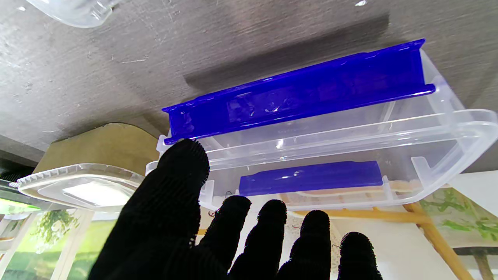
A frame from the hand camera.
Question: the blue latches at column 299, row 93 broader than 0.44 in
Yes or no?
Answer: yes

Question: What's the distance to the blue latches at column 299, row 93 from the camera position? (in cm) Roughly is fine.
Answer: Measured from the camera, the blue latches at column 299, row 93 is 11 cm away.

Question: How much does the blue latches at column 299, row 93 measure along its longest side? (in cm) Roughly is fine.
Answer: End to end, the blue latches at column 299, row 93 spans about 14 cm.

